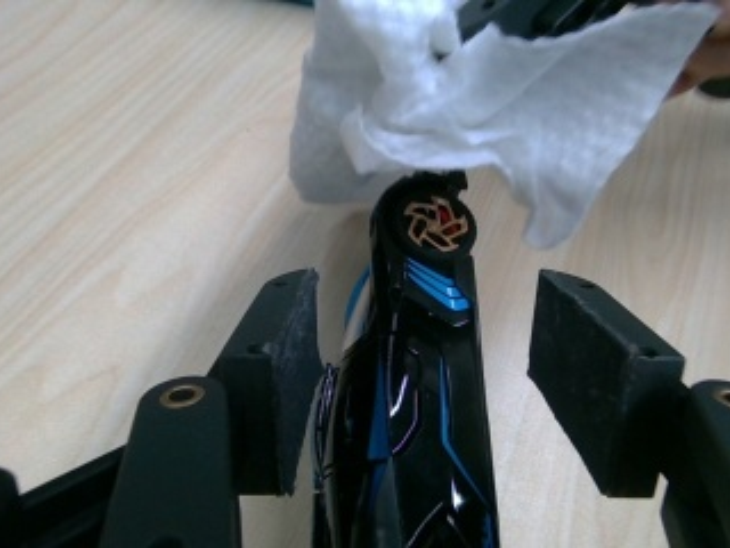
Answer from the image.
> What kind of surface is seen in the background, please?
A light wood-grain surface.
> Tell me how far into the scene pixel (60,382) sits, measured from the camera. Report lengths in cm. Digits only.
15.9
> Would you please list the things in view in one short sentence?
There is a crumpled white wipe, a glossy black object with blue details and a round gold-coloured emblem, and a pair of black gripper jaws.
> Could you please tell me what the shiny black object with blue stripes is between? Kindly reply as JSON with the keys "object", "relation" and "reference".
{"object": "shiny black object with blue stripes", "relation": "between", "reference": "the two black gripper jaws"}
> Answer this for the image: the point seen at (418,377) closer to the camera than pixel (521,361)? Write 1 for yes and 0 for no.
1
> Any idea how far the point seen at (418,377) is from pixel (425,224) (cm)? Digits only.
3.6
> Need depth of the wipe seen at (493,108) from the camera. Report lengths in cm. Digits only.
9.1
